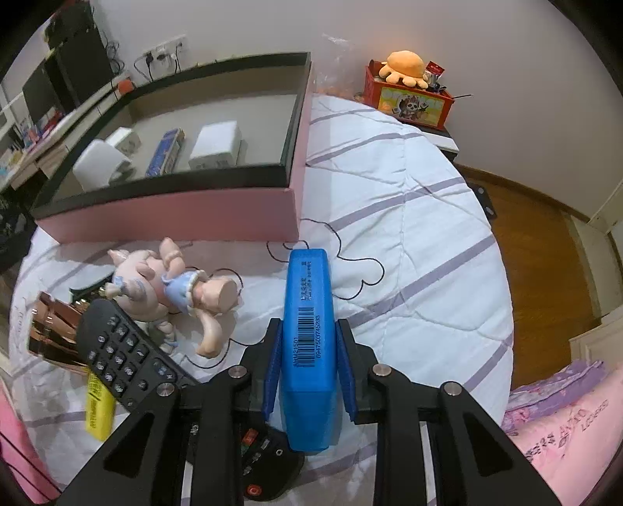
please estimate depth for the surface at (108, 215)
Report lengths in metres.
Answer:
approx. 0.125 metres
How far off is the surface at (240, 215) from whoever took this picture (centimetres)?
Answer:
approx. 12.7 centimetres
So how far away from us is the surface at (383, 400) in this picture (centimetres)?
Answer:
approx. 6.6 centimetres
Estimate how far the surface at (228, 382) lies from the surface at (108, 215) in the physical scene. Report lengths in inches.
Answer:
approx. 5.8 inches
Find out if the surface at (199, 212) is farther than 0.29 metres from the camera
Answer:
nope
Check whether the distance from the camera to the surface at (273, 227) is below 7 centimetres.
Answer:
nope
